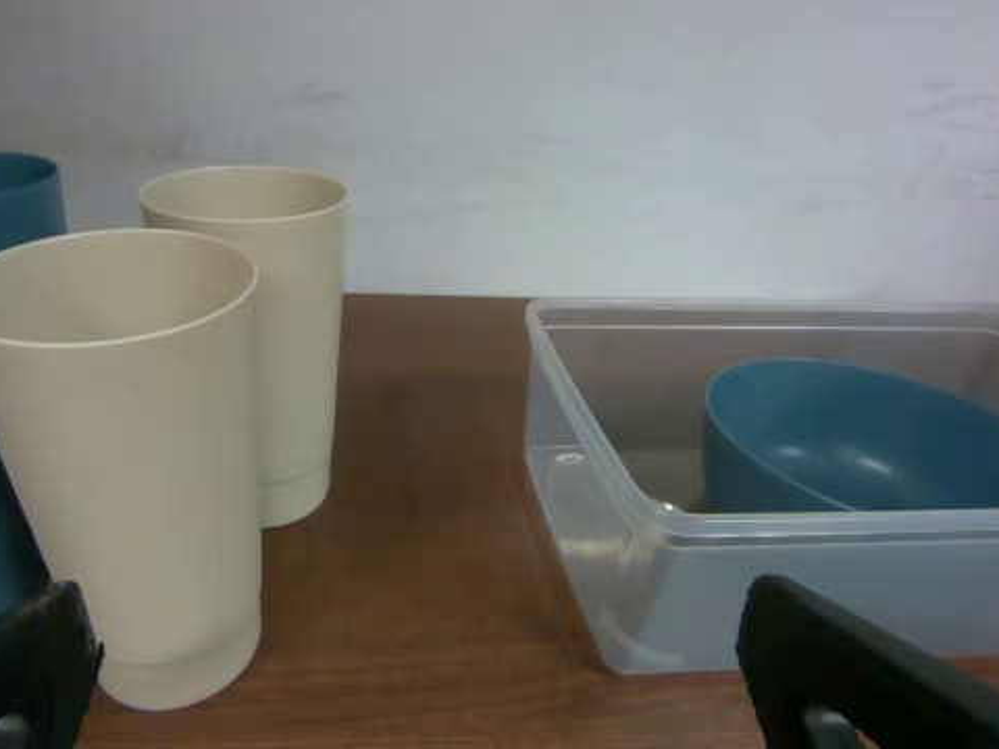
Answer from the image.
### Where does the container at <966, 579> sit, left or right, with respect to the gripper?
right

### How far the fingers are from the blue bowl at <841, 437>?
400 millimetres

### What depth does the camera see the container at <966, 579> at?
259 millimetres

